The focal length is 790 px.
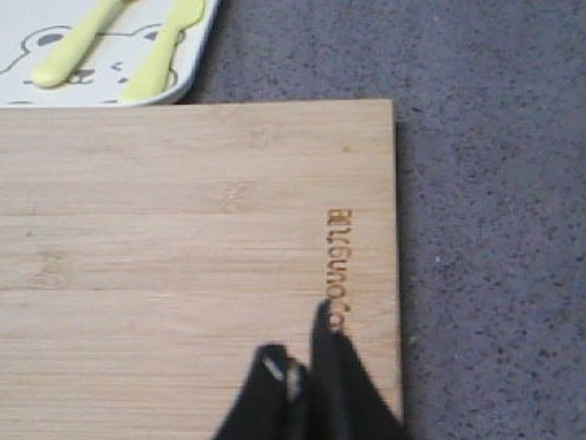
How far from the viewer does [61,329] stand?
0.302 m

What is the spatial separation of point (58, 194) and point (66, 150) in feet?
0.108

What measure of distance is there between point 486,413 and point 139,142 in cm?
20.6

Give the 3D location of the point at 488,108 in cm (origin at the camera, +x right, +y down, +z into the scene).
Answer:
(10.2, -5.8, 41.4)

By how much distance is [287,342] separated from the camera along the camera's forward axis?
289 millimetres

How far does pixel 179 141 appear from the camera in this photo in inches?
15.13

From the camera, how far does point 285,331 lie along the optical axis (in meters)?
0.293

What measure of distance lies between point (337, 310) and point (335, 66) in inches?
7.83

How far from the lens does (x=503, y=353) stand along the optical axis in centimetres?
29.8

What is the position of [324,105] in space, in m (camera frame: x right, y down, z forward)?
(0.016, -0.058, 0.397)

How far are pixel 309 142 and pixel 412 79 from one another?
0.314 feet

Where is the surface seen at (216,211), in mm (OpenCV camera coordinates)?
(-33, -4, 344)

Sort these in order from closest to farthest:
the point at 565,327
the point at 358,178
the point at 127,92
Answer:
the point at 565,327 → the point at 358,178 → the point at 127,92

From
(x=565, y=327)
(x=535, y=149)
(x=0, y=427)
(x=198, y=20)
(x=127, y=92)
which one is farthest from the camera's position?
(x=198, y=20)

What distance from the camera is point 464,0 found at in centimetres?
50.2

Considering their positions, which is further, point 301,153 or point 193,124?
point 193,124

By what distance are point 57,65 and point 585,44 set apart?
30.4 centimetres

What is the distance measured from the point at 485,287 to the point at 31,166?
21.7cm

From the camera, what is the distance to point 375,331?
0.949ft

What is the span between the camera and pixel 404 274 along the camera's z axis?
1.085 feet

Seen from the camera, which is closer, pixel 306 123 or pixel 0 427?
pixel 0 427

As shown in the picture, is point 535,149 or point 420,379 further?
point 535,149

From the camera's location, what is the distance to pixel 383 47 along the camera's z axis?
1.534ft
